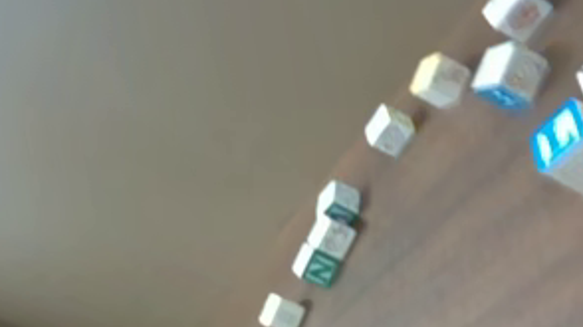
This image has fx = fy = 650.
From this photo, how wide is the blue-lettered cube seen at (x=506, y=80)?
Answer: Somewhere near 4.0 centimetres.
